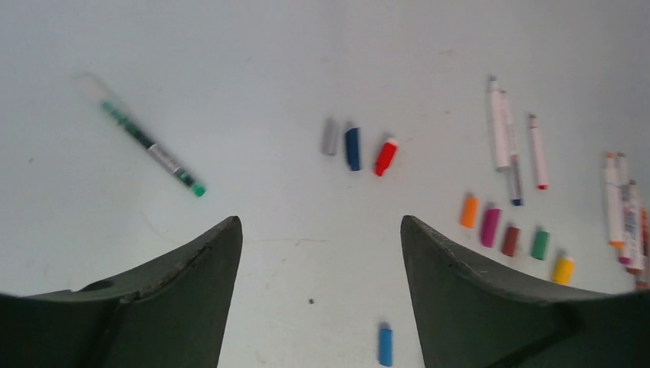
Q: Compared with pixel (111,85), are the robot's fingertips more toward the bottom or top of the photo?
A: Bottom
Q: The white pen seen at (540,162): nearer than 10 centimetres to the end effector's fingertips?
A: No
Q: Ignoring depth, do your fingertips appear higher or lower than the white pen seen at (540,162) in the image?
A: Lower
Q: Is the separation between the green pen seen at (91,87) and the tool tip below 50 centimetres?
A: Yes
